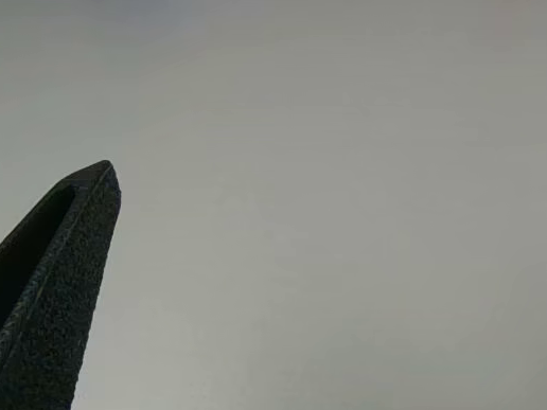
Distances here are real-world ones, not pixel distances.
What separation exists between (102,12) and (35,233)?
1.398 feet

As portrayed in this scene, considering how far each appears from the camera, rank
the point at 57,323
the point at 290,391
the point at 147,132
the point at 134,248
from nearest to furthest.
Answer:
the point at 57,323, the point at 290,391, the point at 134,248, the point at 147,132

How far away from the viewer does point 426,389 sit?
0.239 meters

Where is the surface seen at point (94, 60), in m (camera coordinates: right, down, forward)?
(-0.111, -0.091, 0.441)

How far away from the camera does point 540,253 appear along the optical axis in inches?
11.16

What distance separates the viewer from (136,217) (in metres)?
0.323

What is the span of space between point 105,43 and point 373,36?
175 millimetres

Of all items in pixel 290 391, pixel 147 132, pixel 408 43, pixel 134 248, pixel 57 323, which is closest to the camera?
pixel 57 323

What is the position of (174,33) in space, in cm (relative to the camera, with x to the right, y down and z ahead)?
(-6.5, -11.5, 46.2)

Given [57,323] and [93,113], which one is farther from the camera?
[93,113]

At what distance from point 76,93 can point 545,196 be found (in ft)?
0.884

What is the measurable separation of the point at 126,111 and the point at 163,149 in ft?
0.149

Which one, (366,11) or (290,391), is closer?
(290,391)

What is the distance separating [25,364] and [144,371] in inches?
6.96

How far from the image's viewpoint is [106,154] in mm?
363

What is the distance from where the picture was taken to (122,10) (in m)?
0.496

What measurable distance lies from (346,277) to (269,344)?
0.045 metres

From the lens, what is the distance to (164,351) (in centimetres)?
26.3

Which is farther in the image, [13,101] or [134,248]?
[13,101]

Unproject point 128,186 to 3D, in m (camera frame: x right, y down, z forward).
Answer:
(-0.070, -0.009, 0.341)

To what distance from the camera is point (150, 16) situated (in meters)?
0.484

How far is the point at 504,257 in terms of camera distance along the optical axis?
0.284 metres

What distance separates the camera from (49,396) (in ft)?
0.306
